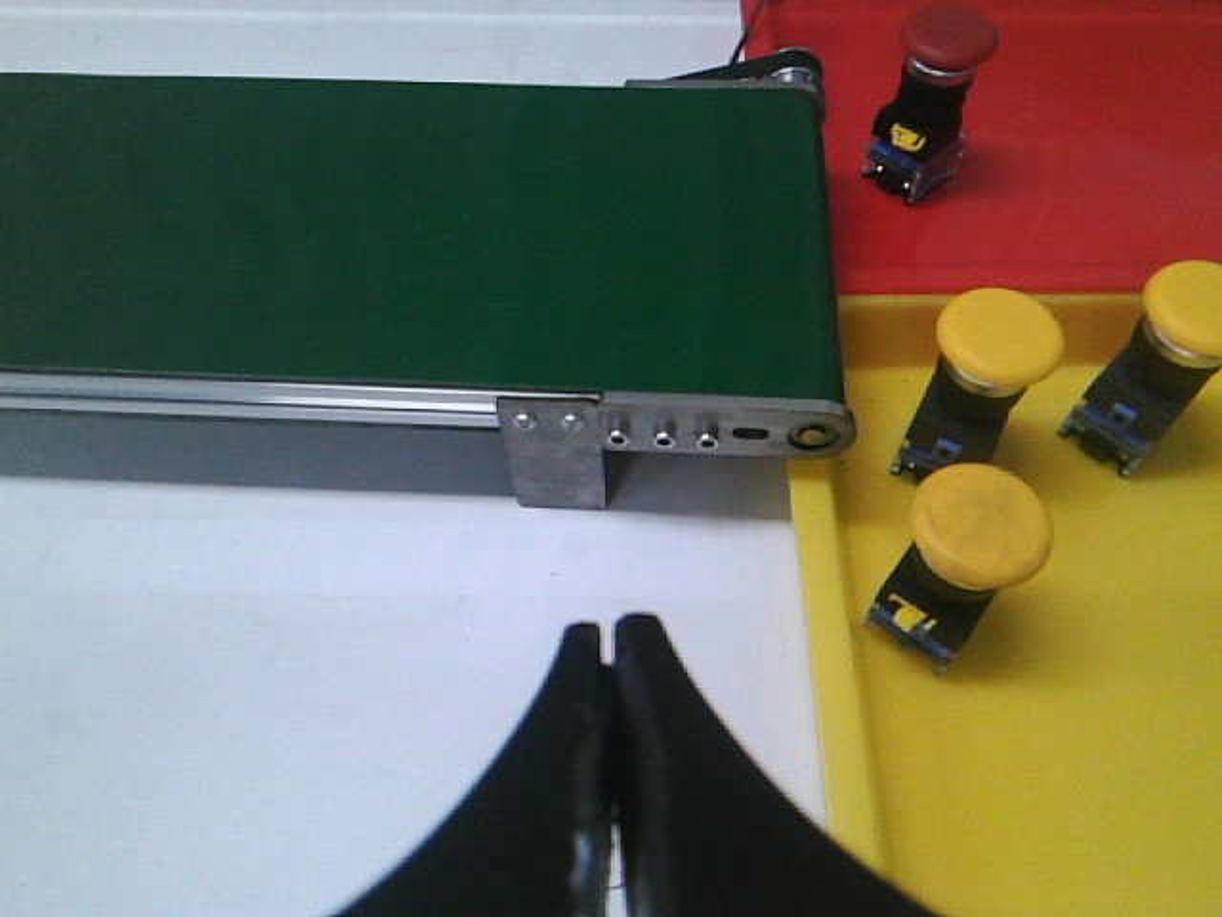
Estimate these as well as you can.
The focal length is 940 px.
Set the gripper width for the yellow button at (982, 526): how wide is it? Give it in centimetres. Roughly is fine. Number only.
4
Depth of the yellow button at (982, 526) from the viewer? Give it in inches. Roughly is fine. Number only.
10
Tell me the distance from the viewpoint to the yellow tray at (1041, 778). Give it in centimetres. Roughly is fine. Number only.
30
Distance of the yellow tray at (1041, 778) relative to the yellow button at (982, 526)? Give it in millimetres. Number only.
94
